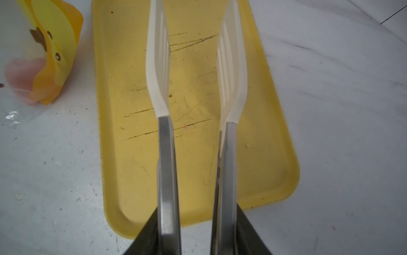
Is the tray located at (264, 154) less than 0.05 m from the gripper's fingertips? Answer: No
